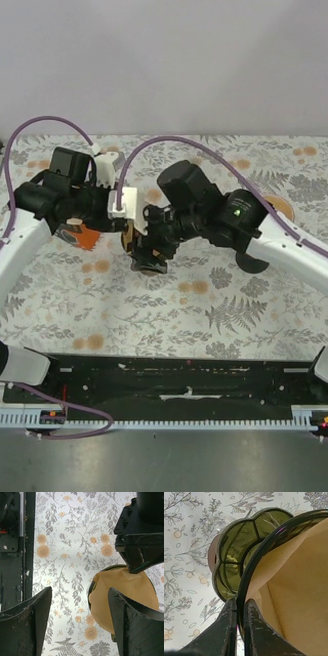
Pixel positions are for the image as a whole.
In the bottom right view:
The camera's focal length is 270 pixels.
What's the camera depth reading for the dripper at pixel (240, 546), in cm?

16.8

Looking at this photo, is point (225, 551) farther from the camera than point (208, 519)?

no

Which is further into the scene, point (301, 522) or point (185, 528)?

point (185, 528)

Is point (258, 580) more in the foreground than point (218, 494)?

yes

